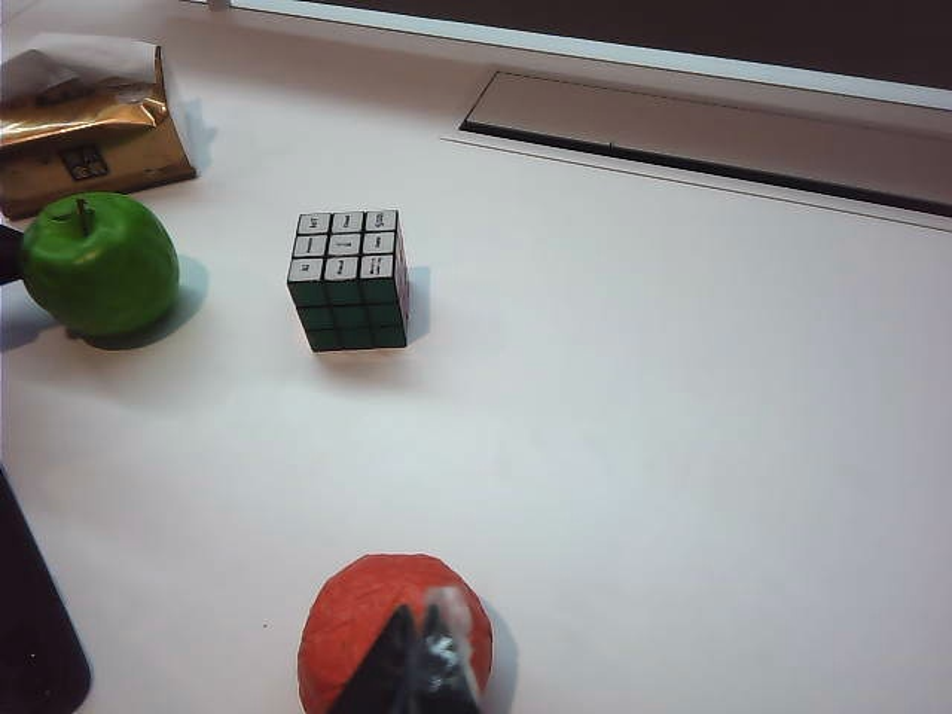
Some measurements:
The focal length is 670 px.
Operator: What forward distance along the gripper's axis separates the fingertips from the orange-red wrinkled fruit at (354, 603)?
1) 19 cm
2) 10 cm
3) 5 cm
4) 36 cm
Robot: 2
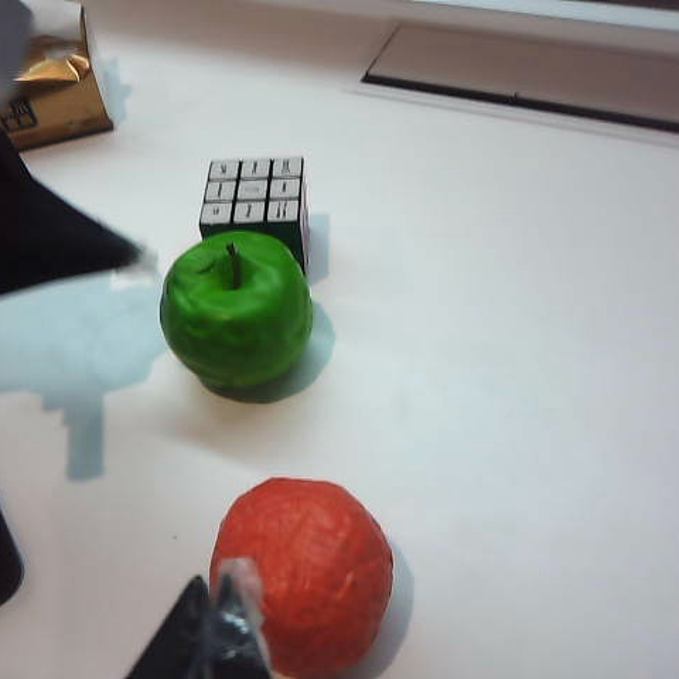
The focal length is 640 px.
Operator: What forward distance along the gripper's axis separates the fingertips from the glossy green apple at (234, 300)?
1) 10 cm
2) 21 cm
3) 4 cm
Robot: 2
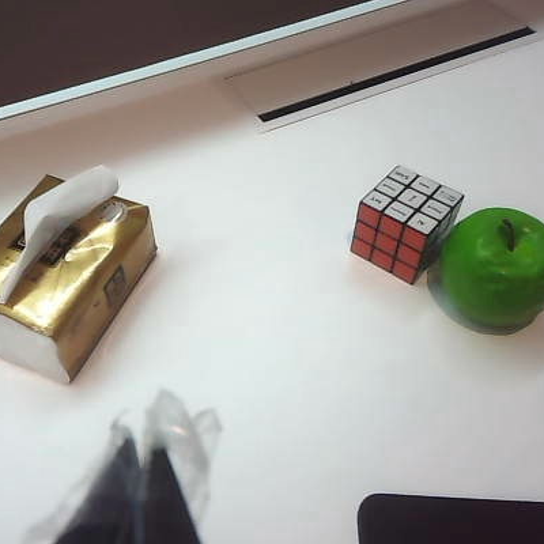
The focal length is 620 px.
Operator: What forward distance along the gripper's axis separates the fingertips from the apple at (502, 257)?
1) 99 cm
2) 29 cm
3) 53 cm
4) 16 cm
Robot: 2
